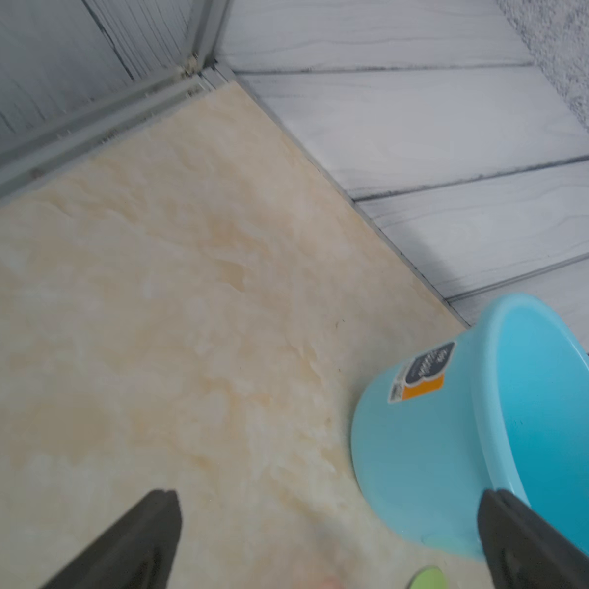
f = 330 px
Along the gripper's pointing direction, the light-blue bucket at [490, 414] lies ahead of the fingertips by 9.2 cm.
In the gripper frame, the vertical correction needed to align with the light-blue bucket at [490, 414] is 5.8 cm down.
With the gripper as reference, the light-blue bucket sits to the right.
